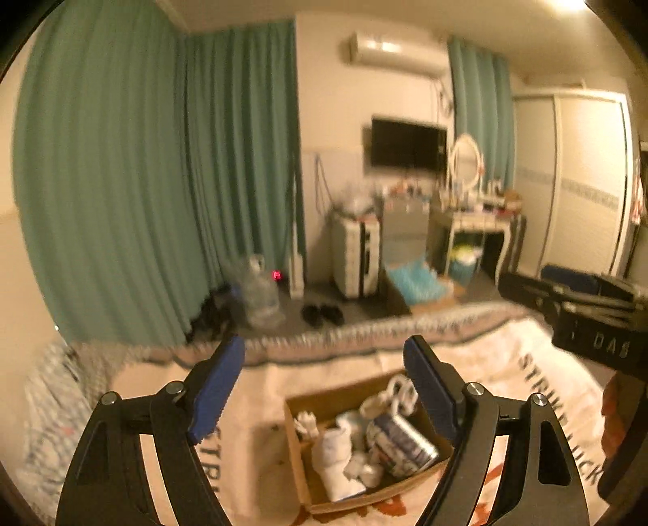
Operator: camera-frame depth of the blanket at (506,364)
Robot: I'd say 44.1 cm.
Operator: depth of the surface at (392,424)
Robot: I'd say 31.0 cm.
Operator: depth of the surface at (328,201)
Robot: I'd say 198.9 cm.
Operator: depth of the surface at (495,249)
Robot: I'd say 202.0 cm.
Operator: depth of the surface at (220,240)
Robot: I'd say 200.4 cm.
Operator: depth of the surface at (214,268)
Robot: I'd say 206.4 cm.
